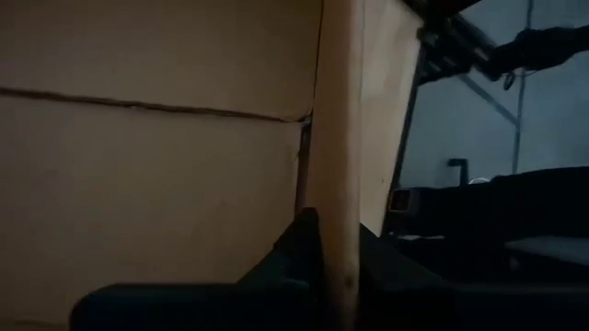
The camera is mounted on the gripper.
Query: Which object lies further away from the lens, the spot at pixel column 489, row 167 or the spot at pixel column 564, row 39? Use a full sentence.
Result: Seen from the camera, of the spot at pixel column 489, row 167 and the spot at pixel column 564, row 39 the further one is the spot at pixel column 489, row 167.
Query: Which object lies further away from the lens, the spot at pixel column 493, row 130 or the spot at pixel column 418, row 74? Use a full sentence.
Result: Seen from the camera, of the spot at pixel column 493, row 130 and the spot at pixel column 418, row 74 the further one is the spot at pixel column 493, row 130.
Query: Which object lies further away from the lens, the spot at pixel column 435, row 141 or the spot at pixel column 403, row 26? Use a full sentence.
Result: Seen from the camera, of the spot at pixel column 435, row 141 and the spot at pixel column 403, row 26 the further one is the spot at pixel column 435, row 141.
